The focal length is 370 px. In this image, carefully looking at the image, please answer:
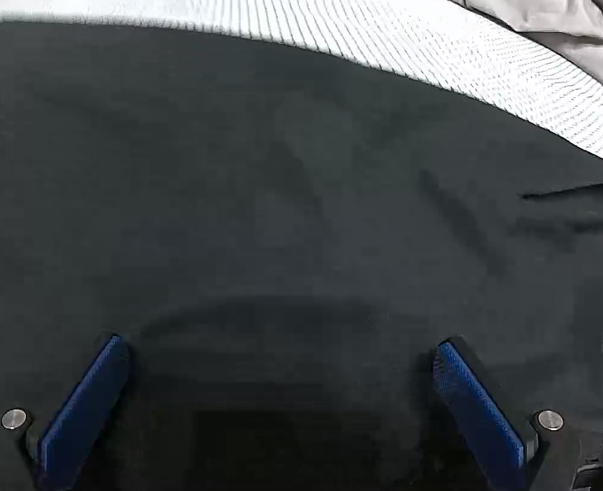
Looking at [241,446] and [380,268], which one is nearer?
[241,446]

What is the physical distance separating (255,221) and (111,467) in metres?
0.106

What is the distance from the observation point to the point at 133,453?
0.315 ft

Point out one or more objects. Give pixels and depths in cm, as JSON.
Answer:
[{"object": "bed", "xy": [326, 3], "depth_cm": 32.1}]

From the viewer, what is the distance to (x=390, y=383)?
11.7 cm

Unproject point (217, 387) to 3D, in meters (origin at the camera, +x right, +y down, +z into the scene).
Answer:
(-0.027, 0.046, 0.113)

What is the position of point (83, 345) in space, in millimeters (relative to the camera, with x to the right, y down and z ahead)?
(-76, 36, 110)

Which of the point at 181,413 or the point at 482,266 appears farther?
the point at 482,266

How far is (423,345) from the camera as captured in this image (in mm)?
123

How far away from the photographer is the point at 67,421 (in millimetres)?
66

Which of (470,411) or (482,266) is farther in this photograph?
(482,266)

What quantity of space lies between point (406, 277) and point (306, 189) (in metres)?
0.056

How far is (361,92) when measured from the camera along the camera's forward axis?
0.648 feet

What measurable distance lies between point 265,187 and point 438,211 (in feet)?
0.248

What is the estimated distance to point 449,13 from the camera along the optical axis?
0.351 m

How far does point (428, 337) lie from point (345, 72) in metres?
0.163

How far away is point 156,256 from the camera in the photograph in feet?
0.435

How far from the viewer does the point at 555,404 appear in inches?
4.24
